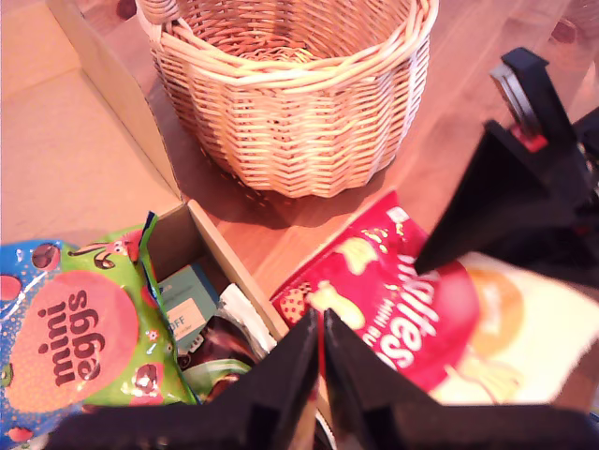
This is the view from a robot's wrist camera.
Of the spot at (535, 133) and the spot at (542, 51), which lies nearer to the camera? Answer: Between the spot at (542, 51) and the spot at (535, 133), the nearer to the camera turns out to be the spot at (535, 133).
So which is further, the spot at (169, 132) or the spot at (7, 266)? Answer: Between the spot at (169, 132) and the spot at (7, 266), the one lying at greater depth is the spot at (169, 132).
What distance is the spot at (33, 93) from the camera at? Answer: The spot at (33, 93) has a depth from the camera of 32.1 cm.
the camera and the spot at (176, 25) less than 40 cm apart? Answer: Yes.
